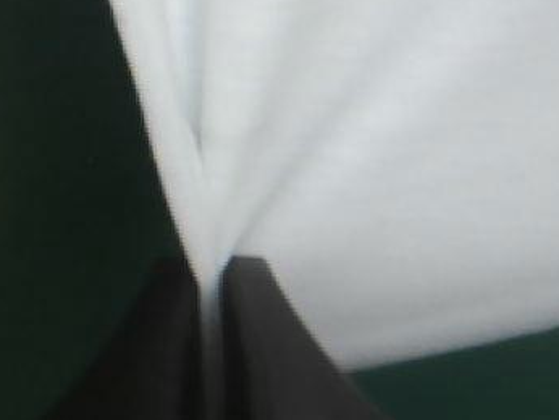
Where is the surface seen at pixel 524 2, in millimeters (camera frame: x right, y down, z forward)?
(57, -49, 189)

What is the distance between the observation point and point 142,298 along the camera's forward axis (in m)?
0.103

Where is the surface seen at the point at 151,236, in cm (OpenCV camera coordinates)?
(-3.2, 0.7, 19.7)

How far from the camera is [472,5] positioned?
0.613ft

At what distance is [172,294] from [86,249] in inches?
3.92

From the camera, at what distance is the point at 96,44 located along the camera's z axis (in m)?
0.180

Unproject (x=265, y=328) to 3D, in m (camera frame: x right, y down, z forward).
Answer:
(-0.002, 0.014, 0.096)

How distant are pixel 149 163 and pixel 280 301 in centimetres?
9.6

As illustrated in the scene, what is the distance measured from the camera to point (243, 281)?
0.352 ft

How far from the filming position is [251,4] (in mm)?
174

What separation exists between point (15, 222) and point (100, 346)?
0.039 meters

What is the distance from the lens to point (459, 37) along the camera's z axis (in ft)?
0.617

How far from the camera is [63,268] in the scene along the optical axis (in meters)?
0.198

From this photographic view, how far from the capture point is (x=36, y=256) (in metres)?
0.196

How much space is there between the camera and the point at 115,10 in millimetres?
175
